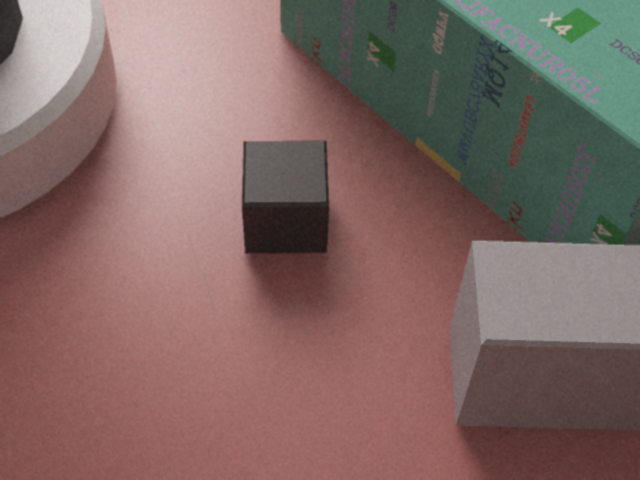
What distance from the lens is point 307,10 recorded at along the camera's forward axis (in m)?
0.359

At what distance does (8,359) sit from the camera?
29.6 centimetres

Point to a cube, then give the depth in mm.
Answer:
(285,197), 301 mm

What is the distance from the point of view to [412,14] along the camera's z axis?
12.19 inches

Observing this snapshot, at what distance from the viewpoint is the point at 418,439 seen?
28.4 centimetres

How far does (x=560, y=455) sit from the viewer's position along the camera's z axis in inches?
11.09

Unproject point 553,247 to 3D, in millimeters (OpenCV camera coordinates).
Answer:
(64, 2, 263)

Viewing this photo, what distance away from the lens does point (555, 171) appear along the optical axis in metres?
0.295

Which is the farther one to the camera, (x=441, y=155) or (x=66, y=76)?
(x=441, y=155)

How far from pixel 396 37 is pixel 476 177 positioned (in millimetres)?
55

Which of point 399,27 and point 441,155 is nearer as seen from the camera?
point 399,27

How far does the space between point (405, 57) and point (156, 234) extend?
0.340 ft

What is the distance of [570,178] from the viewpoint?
292mm

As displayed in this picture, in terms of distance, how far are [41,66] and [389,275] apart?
5.35 inches

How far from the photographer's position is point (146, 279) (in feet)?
1.033

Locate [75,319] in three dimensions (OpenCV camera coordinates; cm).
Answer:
(-7.8, 2.5, 30.5)

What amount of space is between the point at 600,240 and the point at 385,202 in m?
0.076

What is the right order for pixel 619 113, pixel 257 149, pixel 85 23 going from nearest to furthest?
1. pixel 619 113
2. pixel 257 149
3. pixel 85 23
